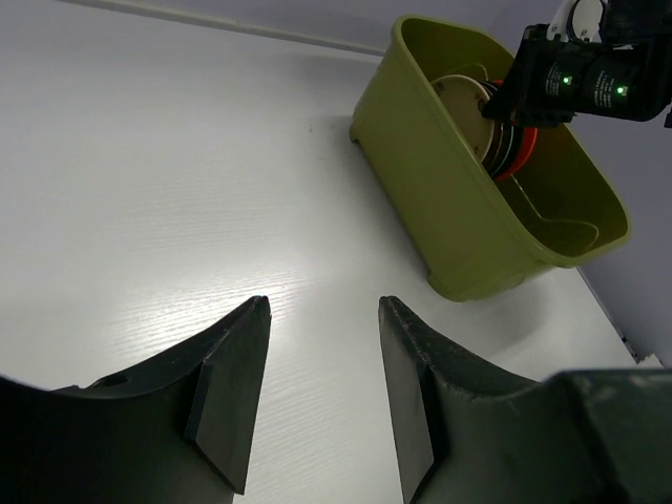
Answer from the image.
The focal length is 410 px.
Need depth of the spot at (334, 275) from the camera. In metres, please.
0.481 metres, roughly.
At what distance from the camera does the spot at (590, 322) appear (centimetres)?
Around 69.3 centimetres.
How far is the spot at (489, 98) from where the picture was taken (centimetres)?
Maybe 51.0 centimetres.
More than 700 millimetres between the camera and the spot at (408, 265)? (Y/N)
N
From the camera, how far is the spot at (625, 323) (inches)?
Roughly 30.0 inches.
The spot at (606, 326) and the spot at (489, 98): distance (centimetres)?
They're about 47.1 centimetres apart.
